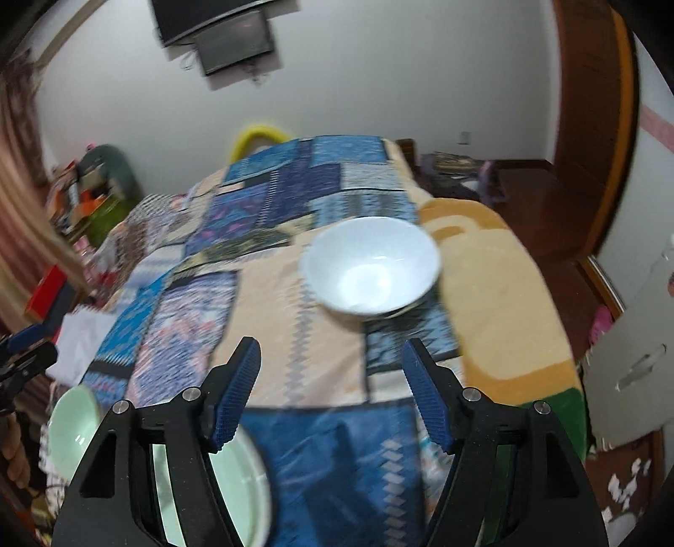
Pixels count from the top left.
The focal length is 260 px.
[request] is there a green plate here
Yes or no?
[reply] Yes.
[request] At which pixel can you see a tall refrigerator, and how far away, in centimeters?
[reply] I'd need a view that shows the tall refrigerator, and this one doesn't.
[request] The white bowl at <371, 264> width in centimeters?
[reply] Around 14.5 cm.
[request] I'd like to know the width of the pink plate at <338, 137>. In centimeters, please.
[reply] The camera can't see the pink plate from here.
